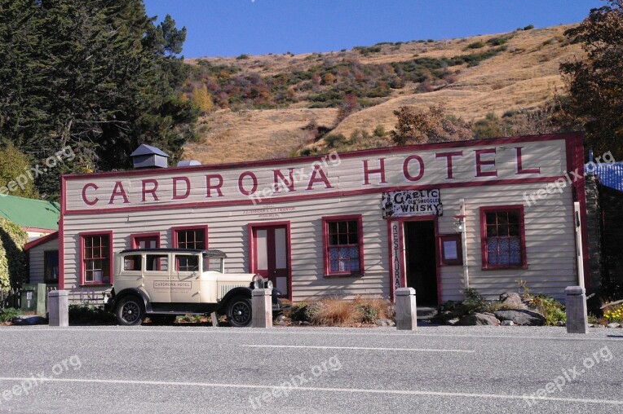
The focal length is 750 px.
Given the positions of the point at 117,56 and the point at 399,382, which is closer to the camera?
the point at 399,382

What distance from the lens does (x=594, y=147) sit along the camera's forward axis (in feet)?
99.7

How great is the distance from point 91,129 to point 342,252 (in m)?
28.4

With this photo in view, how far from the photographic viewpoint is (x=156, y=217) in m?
22.8

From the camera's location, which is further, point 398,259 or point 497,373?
point 398,259

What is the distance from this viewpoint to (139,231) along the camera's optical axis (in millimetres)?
22931

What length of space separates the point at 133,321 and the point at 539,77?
6232cm

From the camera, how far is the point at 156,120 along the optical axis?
152 ft

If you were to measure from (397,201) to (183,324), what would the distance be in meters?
6.58

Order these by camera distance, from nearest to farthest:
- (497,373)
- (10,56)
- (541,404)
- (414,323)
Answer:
(541,404) → (497,373) → (414,323) → (10,56)

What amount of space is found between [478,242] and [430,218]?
1.43 metres

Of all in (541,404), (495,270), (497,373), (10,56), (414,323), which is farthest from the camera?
(10,56)

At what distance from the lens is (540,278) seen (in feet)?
63.1

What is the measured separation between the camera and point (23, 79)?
4005 centimetres

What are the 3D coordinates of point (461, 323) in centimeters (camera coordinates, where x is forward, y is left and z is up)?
(1718, -343, -267)

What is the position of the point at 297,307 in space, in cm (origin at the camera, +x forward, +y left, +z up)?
(1925, 36, -257)

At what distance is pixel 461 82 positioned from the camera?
262ft

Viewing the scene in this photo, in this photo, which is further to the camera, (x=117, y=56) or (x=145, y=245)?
(x=117, y=56)

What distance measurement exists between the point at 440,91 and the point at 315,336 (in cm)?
6383

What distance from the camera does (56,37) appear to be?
43.7 metres

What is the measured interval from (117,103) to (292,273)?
93.0 feet

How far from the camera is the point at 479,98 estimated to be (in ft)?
227

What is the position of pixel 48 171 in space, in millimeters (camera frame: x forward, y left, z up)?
(41664, 14563, 1965)
